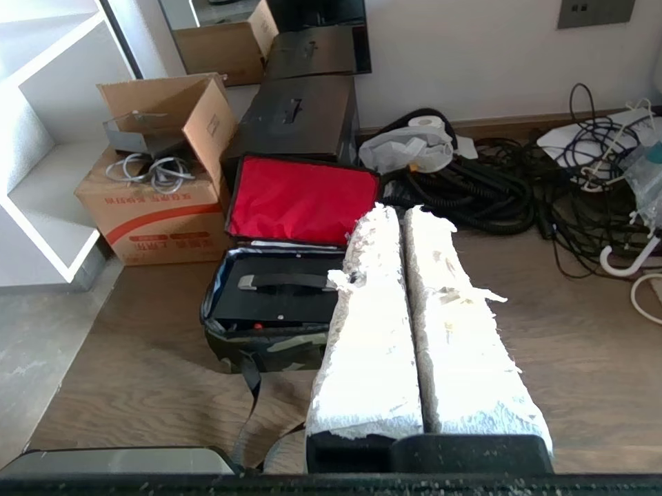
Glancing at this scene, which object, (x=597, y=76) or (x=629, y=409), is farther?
(x=597, y=76)

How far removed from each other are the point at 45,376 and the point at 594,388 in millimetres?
1052

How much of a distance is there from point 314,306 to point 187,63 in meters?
0.839

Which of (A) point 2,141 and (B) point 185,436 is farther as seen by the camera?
(A) point 2,141

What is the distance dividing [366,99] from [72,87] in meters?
0.811

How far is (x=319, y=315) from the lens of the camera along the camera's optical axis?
760mm

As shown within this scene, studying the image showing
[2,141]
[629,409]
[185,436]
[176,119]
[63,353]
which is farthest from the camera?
[2,141]

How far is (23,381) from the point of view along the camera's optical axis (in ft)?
3.096

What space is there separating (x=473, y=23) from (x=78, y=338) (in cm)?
118.1

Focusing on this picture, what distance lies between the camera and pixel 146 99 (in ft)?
3.595

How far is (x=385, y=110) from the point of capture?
50.38 inches

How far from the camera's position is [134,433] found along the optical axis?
2.695 feet

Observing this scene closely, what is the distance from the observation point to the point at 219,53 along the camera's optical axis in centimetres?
126.9

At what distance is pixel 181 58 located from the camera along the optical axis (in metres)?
1.208

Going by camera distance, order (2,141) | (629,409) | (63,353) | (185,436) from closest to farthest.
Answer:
1. (629,409)
2. (185,436)
3. (63,353)
4. (2,141)

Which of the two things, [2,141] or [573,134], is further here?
[2,141]

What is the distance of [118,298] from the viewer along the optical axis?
1.068 meters

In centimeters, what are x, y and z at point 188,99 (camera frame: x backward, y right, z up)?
(-108.2, -33.5, 35.1)

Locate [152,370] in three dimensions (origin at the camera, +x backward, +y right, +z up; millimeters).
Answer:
(-912, -353, -246)

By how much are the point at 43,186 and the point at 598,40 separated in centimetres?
150.7

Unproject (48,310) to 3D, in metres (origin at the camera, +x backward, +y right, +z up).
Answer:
(-1.082, -0.655, -0.146)

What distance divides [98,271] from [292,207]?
56.5 centimetres

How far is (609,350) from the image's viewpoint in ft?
2.552
